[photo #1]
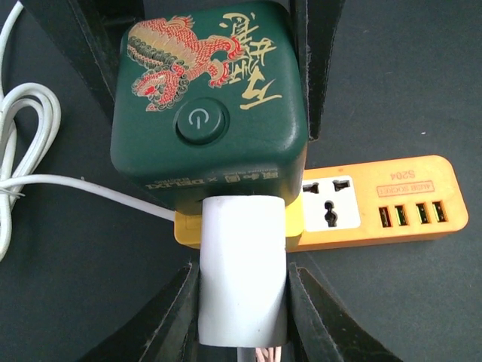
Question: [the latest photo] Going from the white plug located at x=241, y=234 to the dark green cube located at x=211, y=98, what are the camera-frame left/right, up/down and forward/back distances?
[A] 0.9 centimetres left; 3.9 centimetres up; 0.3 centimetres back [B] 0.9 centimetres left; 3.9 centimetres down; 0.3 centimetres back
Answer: A

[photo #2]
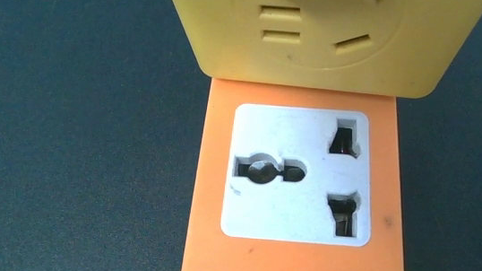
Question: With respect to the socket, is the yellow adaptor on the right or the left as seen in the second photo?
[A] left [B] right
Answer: B

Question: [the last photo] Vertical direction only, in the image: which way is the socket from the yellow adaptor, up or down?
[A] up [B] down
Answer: B

